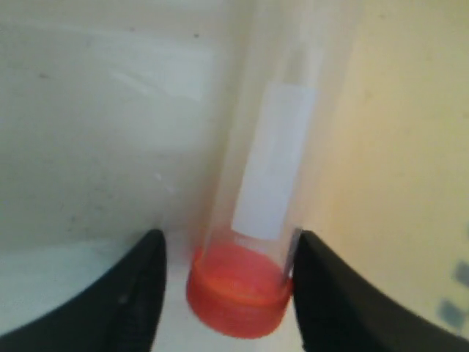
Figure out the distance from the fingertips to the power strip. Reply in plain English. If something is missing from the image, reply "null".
null
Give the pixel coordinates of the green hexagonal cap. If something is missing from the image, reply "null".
null
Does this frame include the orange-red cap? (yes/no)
yes
